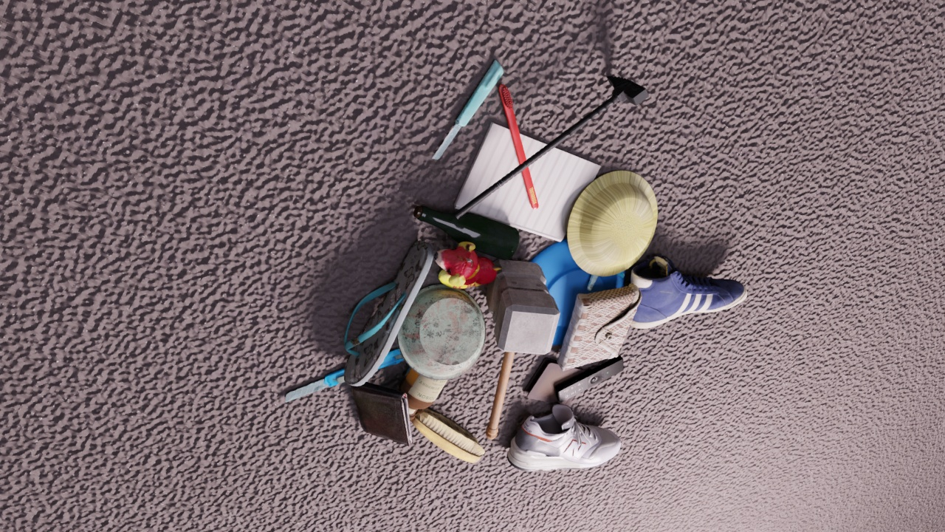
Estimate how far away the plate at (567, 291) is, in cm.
120.5
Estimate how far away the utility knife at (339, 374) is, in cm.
113.7
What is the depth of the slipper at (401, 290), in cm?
104.9
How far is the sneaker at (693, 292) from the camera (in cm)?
123.8
